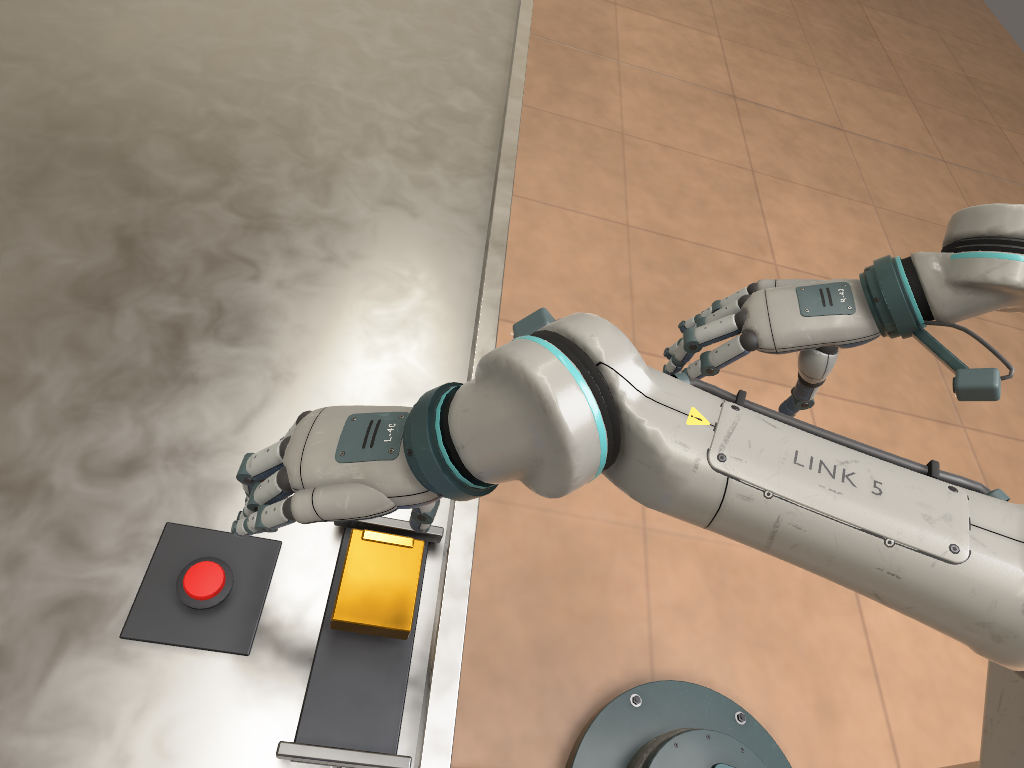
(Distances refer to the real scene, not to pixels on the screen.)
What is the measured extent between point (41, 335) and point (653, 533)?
4.702ft

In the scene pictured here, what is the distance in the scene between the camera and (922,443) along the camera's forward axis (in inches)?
87.23

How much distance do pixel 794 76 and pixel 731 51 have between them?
36.8 cm

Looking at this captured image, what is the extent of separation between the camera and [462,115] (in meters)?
1.070

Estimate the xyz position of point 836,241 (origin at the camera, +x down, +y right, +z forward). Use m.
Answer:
(-0.588, 1.338, 2.790)

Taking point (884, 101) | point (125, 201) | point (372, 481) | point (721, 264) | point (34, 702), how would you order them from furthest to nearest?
1. point (884, 101)
2. point (721, 264)
3. point (125, 201)
4. point (34, 702)
5. point (372, 481)

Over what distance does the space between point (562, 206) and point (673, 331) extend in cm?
62.8

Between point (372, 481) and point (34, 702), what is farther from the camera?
point (34, 702)

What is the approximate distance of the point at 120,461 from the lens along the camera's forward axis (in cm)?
61.4

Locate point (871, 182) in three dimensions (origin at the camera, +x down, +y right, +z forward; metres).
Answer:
(-0.943, 1.682, 3.165)

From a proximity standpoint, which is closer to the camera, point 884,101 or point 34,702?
point 34,702

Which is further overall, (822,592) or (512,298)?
(512,298)

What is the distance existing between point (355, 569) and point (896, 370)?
2.376 meters

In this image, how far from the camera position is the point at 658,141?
2881mm

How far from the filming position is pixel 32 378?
638 millimetres

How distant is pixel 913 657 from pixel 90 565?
6.226 ft

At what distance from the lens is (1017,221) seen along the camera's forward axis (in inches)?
17.86

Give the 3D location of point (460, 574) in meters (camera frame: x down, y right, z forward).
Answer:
(0.170, -0.046, 0.604)

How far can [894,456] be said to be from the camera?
321 millimetres

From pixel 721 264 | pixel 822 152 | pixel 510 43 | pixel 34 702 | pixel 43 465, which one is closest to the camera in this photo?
pixel 34 702

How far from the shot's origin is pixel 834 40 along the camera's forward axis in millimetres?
4087

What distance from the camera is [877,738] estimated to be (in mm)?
1586

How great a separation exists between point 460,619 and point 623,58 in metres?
3.239
